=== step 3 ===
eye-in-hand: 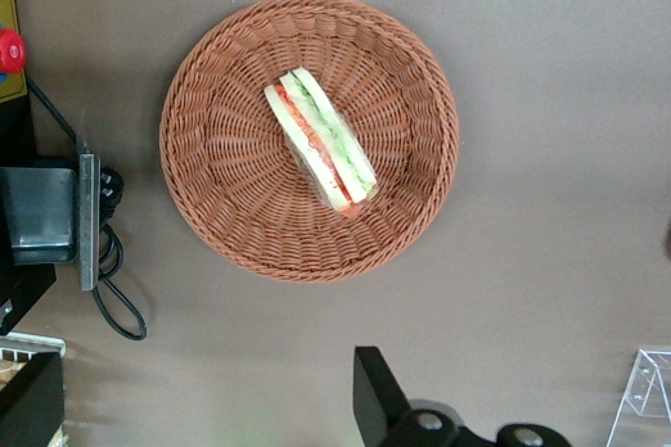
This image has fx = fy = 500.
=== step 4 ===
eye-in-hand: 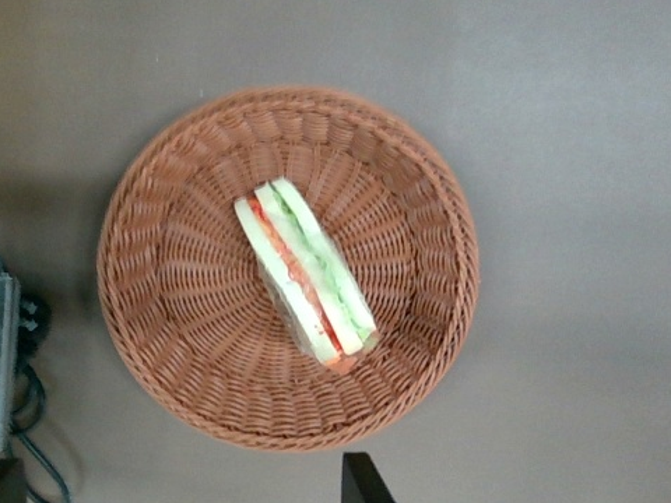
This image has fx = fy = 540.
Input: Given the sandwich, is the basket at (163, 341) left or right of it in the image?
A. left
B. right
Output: A
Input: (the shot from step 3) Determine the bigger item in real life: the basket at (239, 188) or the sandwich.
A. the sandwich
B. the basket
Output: B
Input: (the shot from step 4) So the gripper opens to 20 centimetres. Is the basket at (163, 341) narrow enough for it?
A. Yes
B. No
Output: B
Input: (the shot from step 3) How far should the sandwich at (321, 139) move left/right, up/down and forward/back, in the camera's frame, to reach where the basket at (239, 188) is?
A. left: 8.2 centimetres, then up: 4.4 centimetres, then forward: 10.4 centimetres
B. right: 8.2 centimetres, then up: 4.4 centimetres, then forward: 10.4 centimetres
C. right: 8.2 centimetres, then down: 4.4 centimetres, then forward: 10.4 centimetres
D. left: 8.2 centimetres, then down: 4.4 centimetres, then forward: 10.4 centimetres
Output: D
